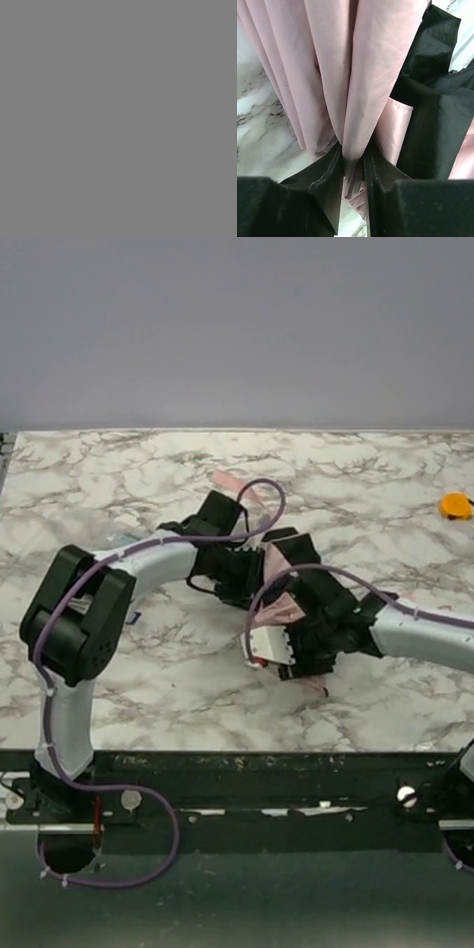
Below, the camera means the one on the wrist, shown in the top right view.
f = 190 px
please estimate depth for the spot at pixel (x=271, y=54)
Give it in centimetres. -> roughly 10.8 cm
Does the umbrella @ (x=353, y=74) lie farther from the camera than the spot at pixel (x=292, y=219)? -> yes
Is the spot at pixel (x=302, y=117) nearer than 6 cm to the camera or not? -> no
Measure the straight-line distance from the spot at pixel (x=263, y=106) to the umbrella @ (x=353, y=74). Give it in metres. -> roughly 0.061 m
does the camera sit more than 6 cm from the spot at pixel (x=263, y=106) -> yes
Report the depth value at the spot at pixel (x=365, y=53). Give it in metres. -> roughly 0.085 m
